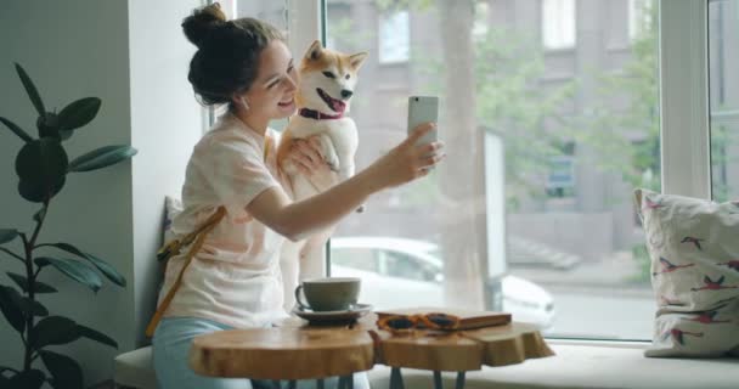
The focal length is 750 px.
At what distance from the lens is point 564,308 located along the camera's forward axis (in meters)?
2.23

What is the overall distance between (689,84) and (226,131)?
4.20 ft

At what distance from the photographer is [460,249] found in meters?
2.31

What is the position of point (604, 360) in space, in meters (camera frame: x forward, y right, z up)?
(1.81, 0.57, -0.40)

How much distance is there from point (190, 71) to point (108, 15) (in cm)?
66

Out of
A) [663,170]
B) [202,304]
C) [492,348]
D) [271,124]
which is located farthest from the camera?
[271,124]

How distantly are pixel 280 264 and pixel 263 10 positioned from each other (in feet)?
3.23

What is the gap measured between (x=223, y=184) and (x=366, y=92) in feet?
3.24

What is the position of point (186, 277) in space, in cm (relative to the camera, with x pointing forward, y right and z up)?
(169, -41, -19)

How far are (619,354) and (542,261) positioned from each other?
0.41 meters

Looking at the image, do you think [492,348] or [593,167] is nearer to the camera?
[492,348]

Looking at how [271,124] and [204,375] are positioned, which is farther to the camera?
[271,124]

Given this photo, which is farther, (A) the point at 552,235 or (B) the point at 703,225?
(A) the point at 552,235

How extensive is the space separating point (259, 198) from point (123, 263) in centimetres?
92

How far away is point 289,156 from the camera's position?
1.93 metres

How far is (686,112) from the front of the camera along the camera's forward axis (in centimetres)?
206

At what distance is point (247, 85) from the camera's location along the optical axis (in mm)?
1704

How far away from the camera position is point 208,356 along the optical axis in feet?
3.86

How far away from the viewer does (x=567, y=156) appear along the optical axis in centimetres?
219

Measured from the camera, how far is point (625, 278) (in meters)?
2.15

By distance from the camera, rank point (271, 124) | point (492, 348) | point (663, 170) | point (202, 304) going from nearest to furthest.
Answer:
point (492, 348), point (202, 304), point (663, 170), point (271, 124)

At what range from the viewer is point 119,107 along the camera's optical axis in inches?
88.6

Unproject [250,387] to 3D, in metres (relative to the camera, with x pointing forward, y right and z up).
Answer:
(1.54, -0.25, -0.40)
